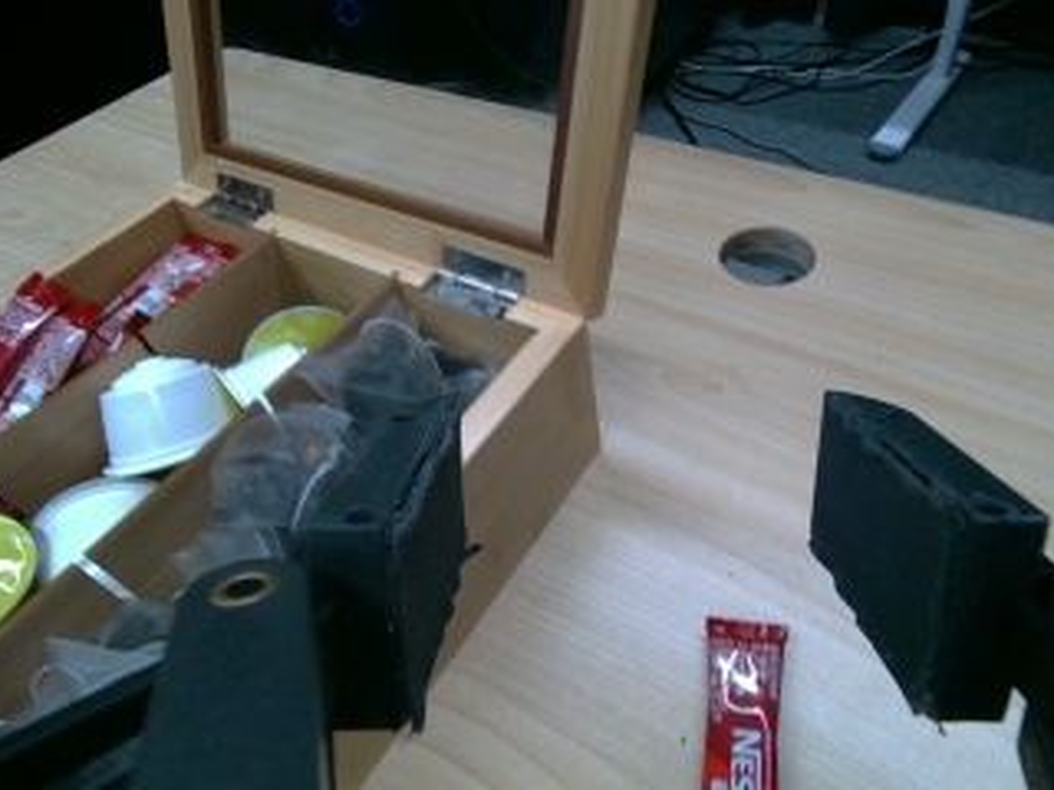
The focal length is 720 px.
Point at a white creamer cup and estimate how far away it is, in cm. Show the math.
Pixel: (169, 406)
Edge pixels: (110, 448), (214, 374)
Size in pixels = sqrt((214 - 110)^2 + (448 - 374)^2) = 128 px
Real size ≈ 4.3 cm
Depth = focal length * real size / size in pixels = 720 * 4.3 / 128 = 24.2 cm
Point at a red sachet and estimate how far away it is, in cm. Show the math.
Pixel: (746, 646)
Edge pixels: (709, 702), (778, 705)
Size in pixels = sqrt((778 - 709)^2 + (705 - 702)^2) = 69 px
Real size ≈ 2.1 cm
Depth = focal length * real size / size in pixels = 720 * 2.1 / 69 = 21.9 cm
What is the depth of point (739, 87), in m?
1.821
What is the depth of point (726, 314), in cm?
35.3
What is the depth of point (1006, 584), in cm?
7.0
